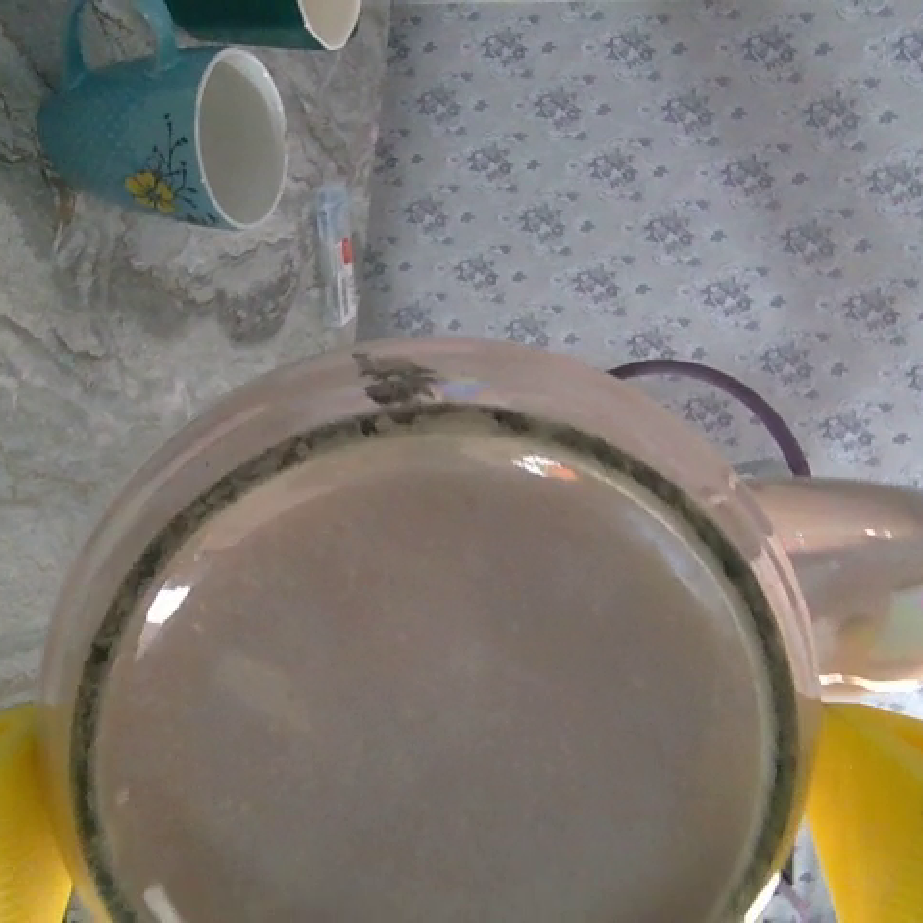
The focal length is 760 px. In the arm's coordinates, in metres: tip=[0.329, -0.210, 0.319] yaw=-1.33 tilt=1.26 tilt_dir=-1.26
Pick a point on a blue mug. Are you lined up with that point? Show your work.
Blue mug: pixel (174, 133)
Going straight down, the gripper lands at: (448, 746)
Offset right in the image ≈ 0.241 m (measured in the arm's xy plane; from this camera angle, the point appears left of the landing spot)
Offset up in the image ≈ 0.080 m
Image right, in the arm's axes = (cos(yaw), sin(yaw)) = (cos(-1.33), sin(-1.33)) = (0.238, -0.971)
Image up, in the arm's axes = (-sin(yaw), cos(yaw)) = (0.971, 0.238)
Move = offset right * image right + offset up * image up = 0.241 * (0.238, -0.971) + 0.080 * (0.971, 0.238) = (0.135, -0.215) m
New position = tip + move = (0.329, -0.210) + (0.135, -0.215) = (0.464, -0.425) m
Length of the move = sqrt(0.135^2 + (-0.215)^2) = 0.254 m
Lined up (within 0.02 m)? 0.254 >= 0.02, so no
